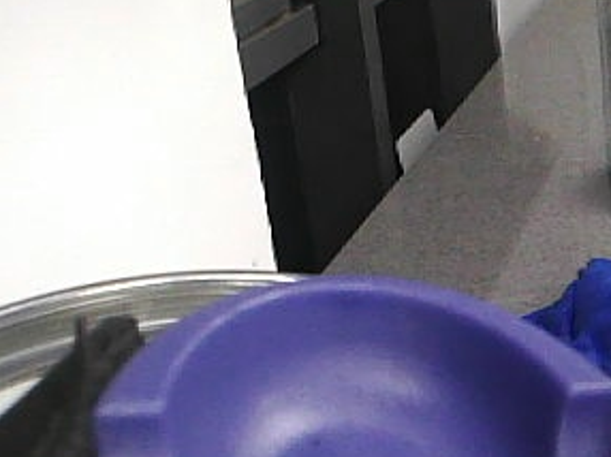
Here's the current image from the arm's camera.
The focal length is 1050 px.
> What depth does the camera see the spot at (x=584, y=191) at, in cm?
103.4 cm
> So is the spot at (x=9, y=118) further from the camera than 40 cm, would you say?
yes
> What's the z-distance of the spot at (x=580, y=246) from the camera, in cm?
92.3 cm
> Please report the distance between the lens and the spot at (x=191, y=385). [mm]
109 mm
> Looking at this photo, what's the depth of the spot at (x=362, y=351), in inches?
4.6 in
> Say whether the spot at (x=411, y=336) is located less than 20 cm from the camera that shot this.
yes
